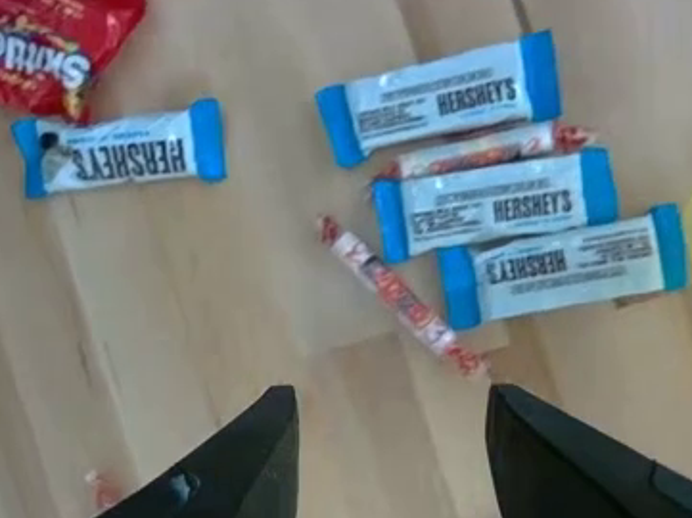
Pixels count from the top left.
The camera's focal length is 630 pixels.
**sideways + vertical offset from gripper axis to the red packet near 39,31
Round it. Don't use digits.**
left: fourteen centimetres and up: seven centimetres

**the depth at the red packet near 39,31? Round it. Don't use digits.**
twenty-seven centimetres

